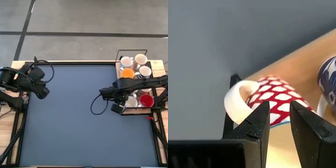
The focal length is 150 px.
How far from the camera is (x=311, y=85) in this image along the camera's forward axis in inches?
9.00

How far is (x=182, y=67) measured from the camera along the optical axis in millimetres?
246

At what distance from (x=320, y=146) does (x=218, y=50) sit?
21.2cm

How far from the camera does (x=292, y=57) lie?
20.8 cm

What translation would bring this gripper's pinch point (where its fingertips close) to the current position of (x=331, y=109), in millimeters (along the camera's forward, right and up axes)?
(73, 77, -13)

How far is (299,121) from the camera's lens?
0.08 meters

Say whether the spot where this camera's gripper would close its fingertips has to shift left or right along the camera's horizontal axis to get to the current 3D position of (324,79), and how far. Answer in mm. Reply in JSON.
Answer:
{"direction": "right", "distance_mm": 75}

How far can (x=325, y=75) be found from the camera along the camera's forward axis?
0.20 m

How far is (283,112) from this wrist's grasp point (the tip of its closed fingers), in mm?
29

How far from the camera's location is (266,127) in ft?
0.27

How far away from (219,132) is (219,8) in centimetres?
21.9

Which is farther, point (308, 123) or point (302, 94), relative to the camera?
point (302, 94)

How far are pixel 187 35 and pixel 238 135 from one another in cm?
20.6

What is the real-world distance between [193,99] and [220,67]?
0.07m

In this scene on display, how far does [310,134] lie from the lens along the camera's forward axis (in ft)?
0.21

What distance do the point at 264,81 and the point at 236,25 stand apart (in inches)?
3.72

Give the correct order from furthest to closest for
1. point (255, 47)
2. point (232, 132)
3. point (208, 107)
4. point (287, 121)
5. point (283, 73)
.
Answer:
1. point (208, 107)
2. point (255, 47)
3. point (283, 73)
4. point (287, 121)
5. point (232, 132)

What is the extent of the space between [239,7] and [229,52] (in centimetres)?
6.6

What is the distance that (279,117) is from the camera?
0.429 feet

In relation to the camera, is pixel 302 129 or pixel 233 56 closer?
pixel 302 129

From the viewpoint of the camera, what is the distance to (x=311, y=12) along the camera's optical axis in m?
0.22

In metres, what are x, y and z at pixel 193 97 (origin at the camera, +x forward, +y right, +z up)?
(0.269, -0.098, -0.023)

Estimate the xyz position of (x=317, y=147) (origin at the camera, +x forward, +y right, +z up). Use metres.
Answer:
(0.058, 0.026, -0.025)

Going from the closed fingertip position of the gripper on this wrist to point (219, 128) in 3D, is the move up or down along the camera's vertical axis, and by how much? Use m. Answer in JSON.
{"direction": "down", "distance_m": 0.068}

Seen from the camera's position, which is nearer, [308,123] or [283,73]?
[308,123]

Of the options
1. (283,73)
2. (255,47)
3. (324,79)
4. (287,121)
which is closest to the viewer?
(287,121)

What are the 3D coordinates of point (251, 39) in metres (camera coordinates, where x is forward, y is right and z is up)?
(0.234, -0.001, 0.068)
